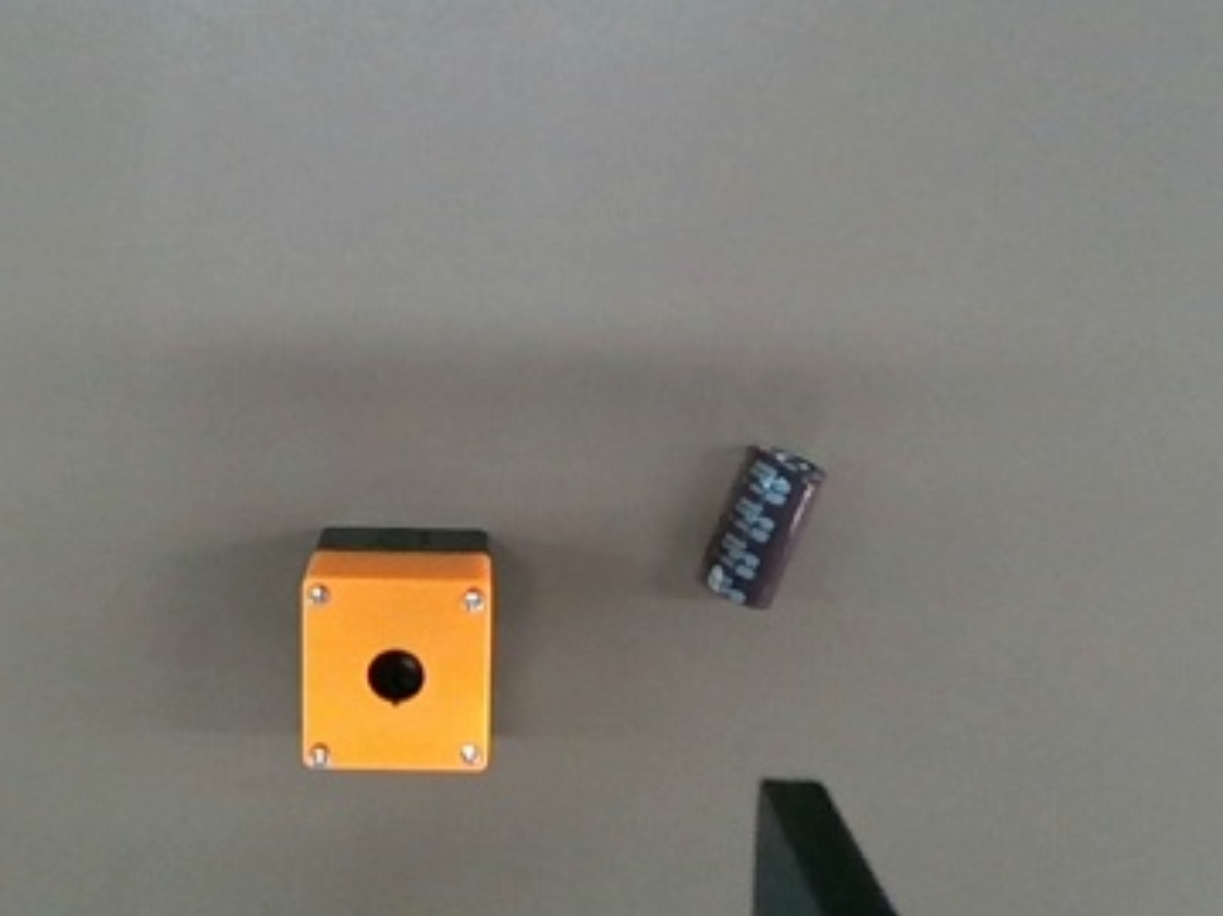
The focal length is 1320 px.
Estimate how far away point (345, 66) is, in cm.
52.2
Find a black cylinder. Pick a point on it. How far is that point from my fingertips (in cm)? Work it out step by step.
Where the fingertips would meet: pixel (381, 811), depth ≈ 16.4 cm
Black cylinder: pixel (761, 522), depth ≈ 52.8 cm
Ahead = object depth - fingertip depth = 52.8 - 16.4 = 36.4 cm
Right of the fingertips ≈ 12.8 cm
Down from the fingertips ≈ 1.7 cm
Straight-line distance = sqrt(ahead^2 + right^2 + down^2) = sqrt(36.4^2 + 12.8^2 + 1.7^2) = 38.6 cm
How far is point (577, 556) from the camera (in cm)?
55.7
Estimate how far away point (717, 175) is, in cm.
52.9
